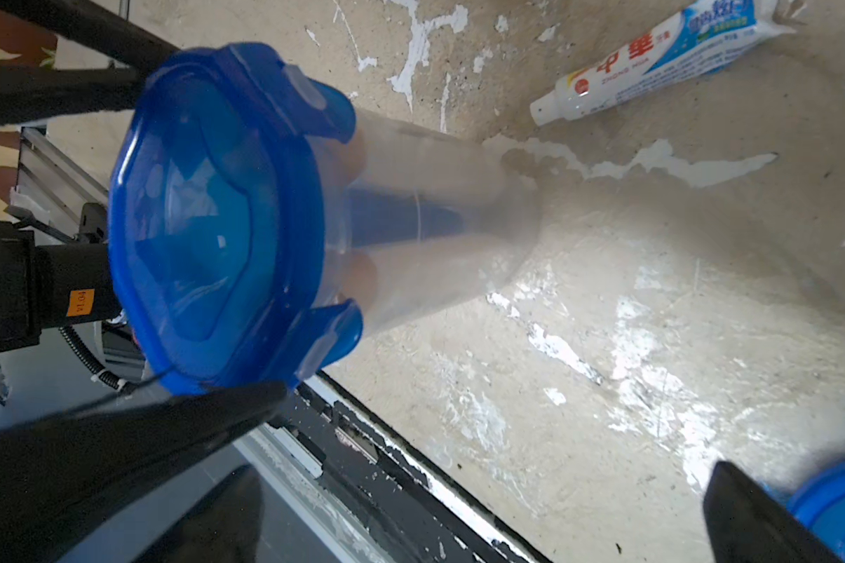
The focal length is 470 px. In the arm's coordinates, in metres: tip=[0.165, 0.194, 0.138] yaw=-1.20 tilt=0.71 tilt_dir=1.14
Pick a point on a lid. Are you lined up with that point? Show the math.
Lid: at (214, 190)
Where the gripper would land, going straight down: (636, 354)
Offset right in the image ≈ -0.064 m
Offset up in the image ≈ 0.058 m
Image right, in the arm's axes = (cos(yaw), sin(yaw)) = (cos(-1.20), sin(-1.20)) = (0.362, -0.932)
Image up, in the arm's axes = (-sin(yaw), cos(yaw)) = (0.932, 0.362)
Move = offset right · image right + offset up · image up = -0.064 · (0.362, -0.932) + 0.058 · (0.932, 0.362) = (0.031, 0.081) m
Target = tip + move = (0.165, 0.194) + (0.031, 0.081) = (0.196, 0.275) m
Distance to move = √(0.031² + 0.081²) = 0.087 m
Lined up (within 0.02 m)? 0.087 ≥ 0.02, so no
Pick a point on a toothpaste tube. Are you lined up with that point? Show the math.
Toothpaste tube: at (691, 46)
Where the gripper would land, going straight down: (636, 354)
Offset right in the image ≈ 0.025 m
Offset up in the image ≈ 0.117 m
Image right, in the arm's axes = (cos(yaw), sin(yaw)) = (cos(-1.20), sin(-1.20)) = (0.362, -0.932)
Image up, in the arm's axes = (-sin(yaw), cos(yaw)) = (0.932, 0.362)
Move = offset right · image right + offset up · image up = 0.025 · (0.362, -0.932) + 0.117 · (0.932, 0.362) = (0.118, 0.019) m
Target = tip + move = (0.165, 0.194) + (0.118, 0.019) = (0.283, 0.213) m
Distance to move = √(0.118² + 0.019²) = 0.120 m
Lined up (within 0.02 m)? 0.120 ≥ 0.02, so no
